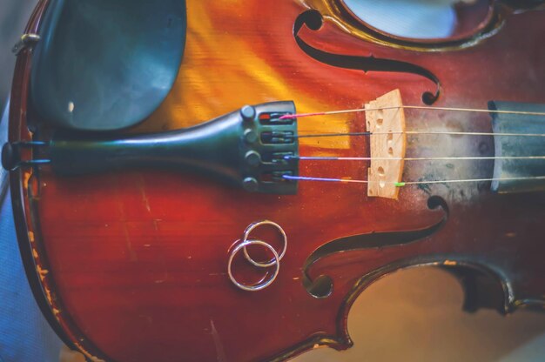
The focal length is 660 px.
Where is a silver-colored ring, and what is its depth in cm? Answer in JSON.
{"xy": [263, 283], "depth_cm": 25.7}
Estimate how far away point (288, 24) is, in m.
0.267
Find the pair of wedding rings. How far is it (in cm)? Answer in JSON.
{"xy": [253, 262], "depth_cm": 25.2}
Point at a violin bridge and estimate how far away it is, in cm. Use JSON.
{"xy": [386, 144], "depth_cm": 26.9}
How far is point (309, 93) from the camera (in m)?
0.265
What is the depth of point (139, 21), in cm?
24.3
